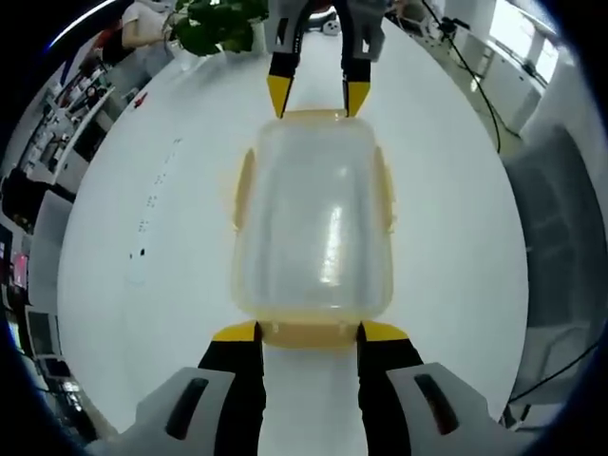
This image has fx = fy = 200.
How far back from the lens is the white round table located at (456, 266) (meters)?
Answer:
That's 0.184 m.
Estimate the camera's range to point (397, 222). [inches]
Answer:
About 8.2 in.
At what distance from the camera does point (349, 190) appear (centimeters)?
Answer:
Its depth is about 21.6 cm.
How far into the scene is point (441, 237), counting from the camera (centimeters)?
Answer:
Roughly 19.7 cm.
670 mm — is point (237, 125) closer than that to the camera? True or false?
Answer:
True
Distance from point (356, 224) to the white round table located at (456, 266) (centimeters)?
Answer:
Approximately 13.2 cm.
